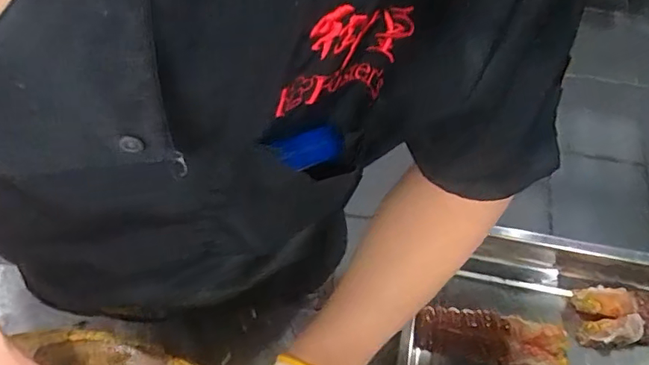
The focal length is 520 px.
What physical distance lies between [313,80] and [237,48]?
0.048 m

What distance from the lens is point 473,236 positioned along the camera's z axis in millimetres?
381

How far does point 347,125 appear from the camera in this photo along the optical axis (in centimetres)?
31.7

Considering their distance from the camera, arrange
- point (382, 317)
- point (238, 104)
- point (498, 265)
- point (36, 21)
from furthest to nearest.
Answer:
1. point (498, 265)
2. point (382, 317)
3. point (238, 104)
4. point (36, 21)

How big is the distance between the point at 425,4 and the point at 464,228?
0.185 meters

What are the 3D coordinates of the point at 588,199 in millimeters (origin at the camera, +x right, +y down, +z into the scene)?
(817, 53, 1589)

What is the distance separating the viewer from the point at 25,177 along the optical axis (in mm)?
273

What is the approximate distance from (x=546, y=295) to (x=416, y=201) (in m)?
0.347

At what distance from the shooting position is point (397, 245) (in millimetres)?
397

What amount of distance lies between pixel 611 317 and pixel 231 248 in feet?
1.507

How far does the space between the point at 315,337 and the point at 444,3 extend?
0.895ft

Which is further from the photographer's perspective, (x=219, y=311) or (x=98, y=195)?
(x=219, y=311)

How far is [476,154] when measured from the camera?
12.68 inches

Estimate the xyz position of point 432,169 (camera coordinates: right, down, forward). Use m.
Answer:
(0.071, -0.008, 0.338)

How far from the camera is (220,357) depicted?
1.978 feet

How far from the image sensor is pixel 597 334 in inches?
22.58

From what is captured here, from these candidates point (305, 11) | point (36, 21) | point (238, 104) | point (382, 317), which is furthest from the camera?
point (382, 317)

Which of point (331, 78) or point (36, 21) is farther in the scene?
point (331, 78)

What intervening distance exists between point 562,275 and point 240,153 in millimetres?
521

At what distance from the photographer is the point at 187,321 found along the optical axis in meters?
0.615

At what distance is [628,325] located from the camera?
0.571m

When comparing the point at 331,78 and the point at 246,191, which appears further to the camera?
the point at 246,191

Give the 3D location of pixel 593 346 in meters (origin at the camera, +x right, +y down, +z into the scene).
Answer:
(0.314, 0.192, 0.598)
